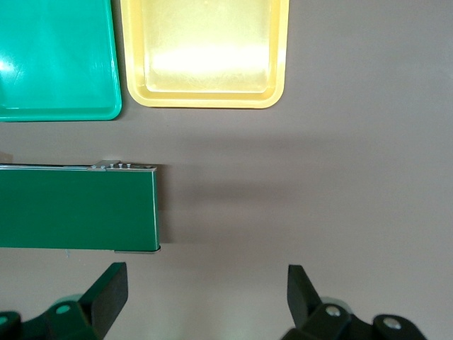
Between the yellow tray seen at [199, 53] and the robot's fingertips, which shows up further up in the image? the yellow tray seen at [199, 53]
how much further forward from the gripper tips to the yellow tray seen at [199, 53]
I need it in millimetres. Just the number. 335
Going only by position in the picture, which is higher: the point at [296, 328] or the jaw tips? the jaw tips
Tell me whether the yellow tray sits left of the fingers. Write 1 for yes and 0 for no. 1
